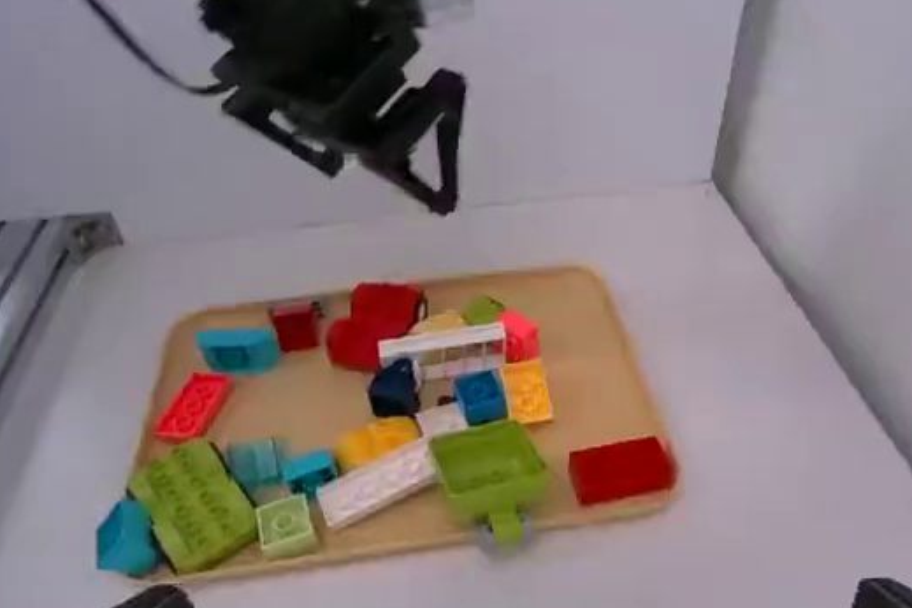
gripper opening for the block at x=635, y=466 (centimetres) ... 3.6
the tray at x=303, y=403 distance to camera (centimetres) ... 53.7
longest side of the block at x=635, y=466 (centimetres) ... 6.8
